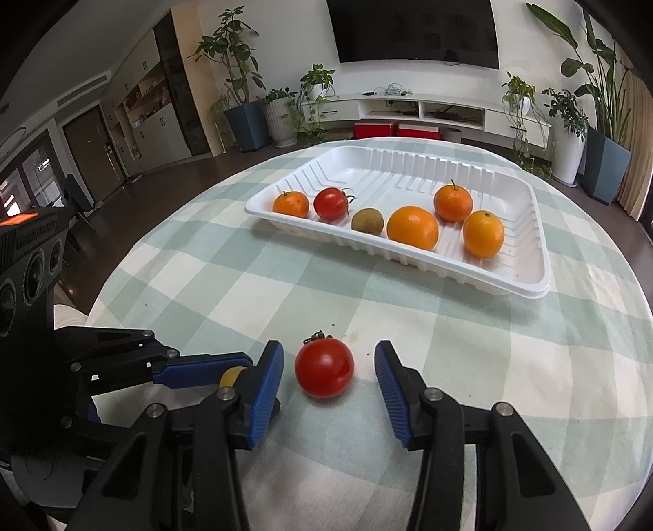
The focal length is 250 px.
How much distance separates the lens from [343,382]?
4.49 inches

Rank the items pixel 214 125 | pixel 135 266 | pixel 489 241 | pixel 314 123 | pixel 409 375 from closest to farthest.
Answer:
1. pixel 409 375
2. pixel 489 241
3. pixel 135 266
4. pixel 314 123
5. pixel 214 125

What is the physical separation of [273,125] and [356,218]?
2.43 metres

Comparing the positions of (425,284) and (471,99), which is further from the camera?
(471,99)

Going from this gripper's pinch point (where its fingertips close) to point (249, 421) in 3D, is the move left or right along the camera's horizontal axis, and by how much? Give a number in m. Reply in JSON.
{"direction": "left", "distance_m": 0.024}

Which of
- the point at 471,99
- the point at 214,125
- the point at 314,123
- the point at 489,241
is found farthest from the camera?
the point at 214,125

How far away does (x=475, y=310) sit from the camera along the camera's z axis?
0.497ft

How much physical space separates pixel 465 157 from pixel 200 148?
3.46 m

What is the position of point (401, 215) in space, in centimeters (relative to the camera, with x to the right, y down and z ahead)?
(5.7, -5.2, 18.0)

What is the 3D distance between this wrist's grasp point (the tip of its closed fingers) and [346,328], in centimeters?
3.5

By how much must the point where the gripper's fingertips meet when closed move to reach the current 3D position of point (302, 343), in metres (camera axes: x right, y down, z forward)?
(-0.017, 0.002, 0.029)

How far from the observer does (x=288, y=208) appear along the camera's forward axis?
241 millimetres

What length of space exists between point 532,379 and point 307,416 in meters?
0.14

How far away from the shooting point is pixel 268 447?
0.11 m

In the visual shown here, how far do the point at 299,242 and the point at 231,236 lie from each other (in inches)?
3.39

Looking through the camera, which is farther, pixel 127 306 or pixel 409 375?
pixel 127 306

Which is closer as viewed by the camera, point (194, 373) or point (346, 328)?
point (194, 373)

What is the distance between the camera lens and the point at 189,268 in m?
0.23

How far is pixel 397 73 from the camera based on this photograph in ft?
4.91

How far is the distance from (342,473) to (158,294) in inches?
8.97

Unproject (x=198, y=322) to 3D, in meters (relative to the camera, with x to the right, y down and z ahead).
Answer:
(-0.103, 0.031, 0.182)

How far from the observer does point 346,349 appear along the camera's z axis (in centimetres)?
12.0

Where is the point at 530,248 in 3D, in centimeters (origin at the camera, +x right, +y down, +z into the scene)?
(16.9, -2.9, 15.7)

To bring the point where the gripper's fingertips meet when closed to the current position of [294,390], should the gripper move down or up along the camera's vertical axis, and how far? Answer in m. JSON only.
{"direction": "down", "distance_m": 0.025}

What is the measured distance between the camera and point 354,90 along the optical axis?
1765mm

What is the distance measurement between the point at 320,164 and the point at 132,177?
5690mm

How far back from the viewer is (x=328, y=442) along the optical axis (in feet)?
0.37
